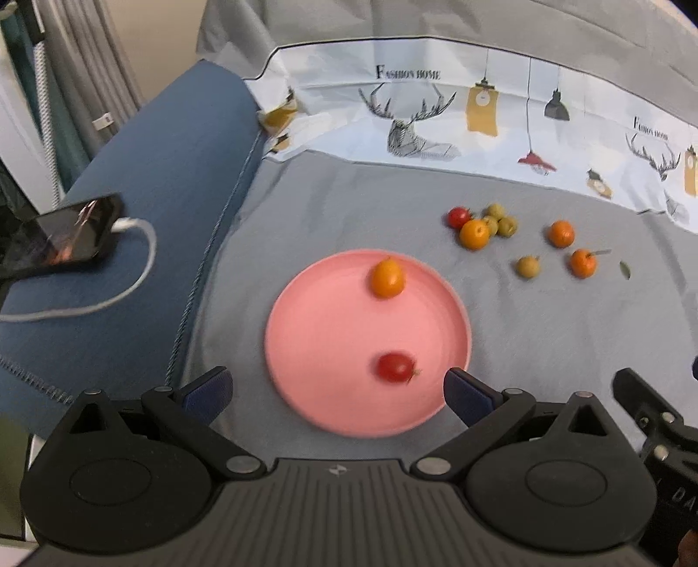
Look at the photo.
The spot at 480,42 is how far from the camera? No need to be exact.

approx. 41 cm

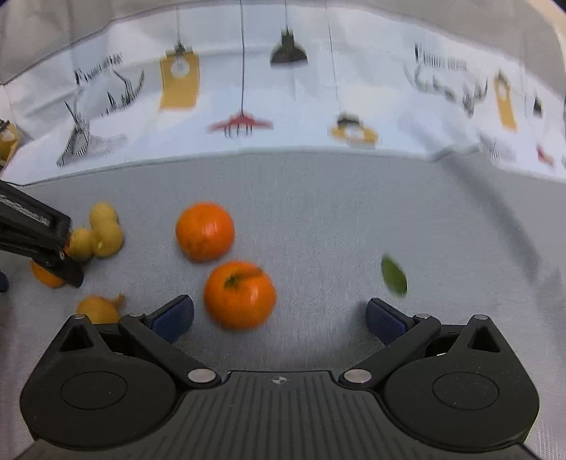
The spot at 414,178 is how far from the camera? No need to be exact.

approx. 23 cm

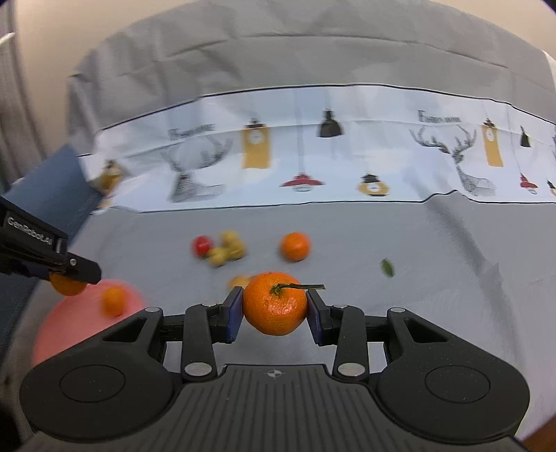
The spot at 431,332 is how far from the camera? No need to be exact.

approx. 7 cm

